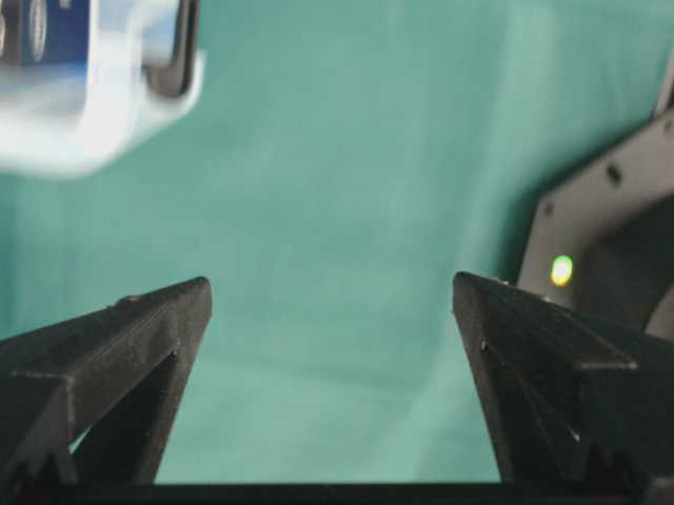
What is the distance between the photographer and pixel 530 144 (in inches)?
15.69

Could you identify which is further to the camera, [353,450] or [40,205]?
[353,450]

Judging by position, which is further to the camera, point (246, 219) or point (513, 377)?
point (246, 219)

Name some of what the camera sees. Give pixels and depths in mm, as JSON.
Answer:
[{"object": "green light", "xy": [561, 270], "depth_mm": 399}, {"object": "case", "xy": [95, 116], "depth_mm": 237}]

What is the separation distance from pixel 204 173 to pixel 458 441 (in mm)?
239

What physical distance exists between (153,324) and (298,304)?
30.3 centimetres

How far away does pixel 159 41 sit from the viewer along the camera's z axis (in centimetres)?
27.5

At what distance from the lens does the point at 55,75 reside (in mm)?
299

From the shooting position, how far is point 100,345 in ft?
0.341

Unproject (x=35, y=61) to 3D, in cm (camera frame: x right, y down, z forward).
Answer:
(-12.2, -8.2, 27.9)

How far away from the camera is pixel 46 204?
408 mm

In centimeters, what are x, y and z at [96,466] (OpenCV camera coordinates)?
(-4.1, 3.5, 11.7)

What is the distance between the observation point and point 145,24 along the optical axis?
22.8cm

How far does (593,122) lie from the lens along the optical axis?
0.394 metres

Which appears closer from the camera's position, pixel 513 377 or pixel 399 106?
pixel 513 377

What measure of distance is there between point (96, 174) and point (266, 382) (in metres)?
0.167

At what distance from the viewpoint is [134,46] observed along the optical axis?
22.8 centimetres

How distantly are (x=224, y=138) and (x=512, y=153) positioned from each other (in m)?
0.168
